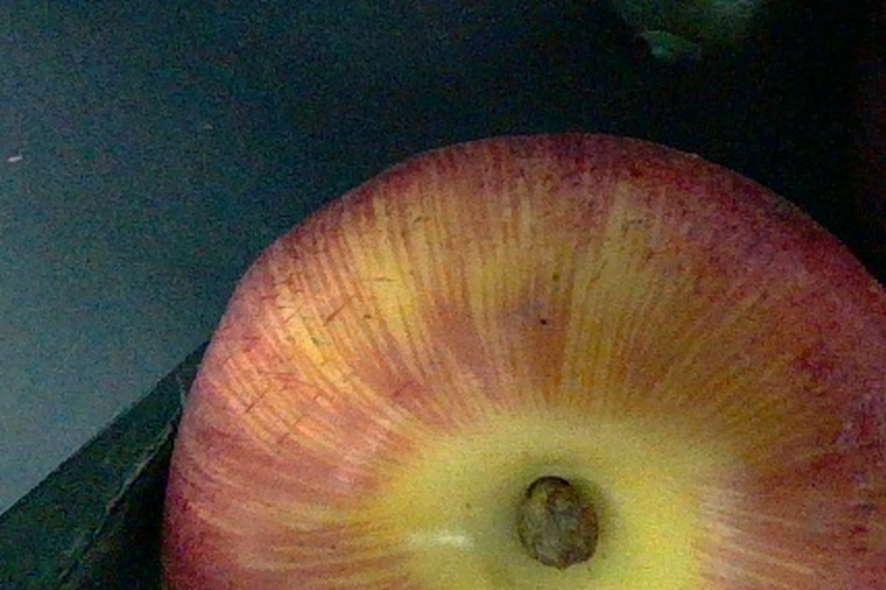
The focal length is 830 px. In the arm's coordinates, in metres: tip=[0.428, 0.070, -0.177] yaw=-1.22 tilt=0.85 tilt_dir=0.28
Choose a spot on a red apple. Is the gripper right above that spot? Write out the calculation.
Red apple: at (559, 400)
Spot straight below the gripper: (551, 368)
Error right in the picture ≈ -0.005 m
Error up in the picture ≈ -0.007 m
Picture right, in the arm's axes = (cos(yaw), sin(yaw)) = (cos(-1.22), sin(-1.22)) = (0.344, -0.939)
Picture up, in the arm's axes = (-sin(yaw), cos(yaw)) = (0.939, 0.344)
Move = error right · picture right + error up · picture up = -0.005 · (0.344, -0.939) + (-0.007) · (0.939, 0.344) = (-0.008, 0.002) m
Target = tip + move = (0.428, 0.070) + (-0.008, 0.002) = (0.420, 0.072) m
Length of the move = √((-0.008)² + 0.002²) = 0.008 m
Lined up (within 0.02 m)? 0.008 < 0.02, so yes
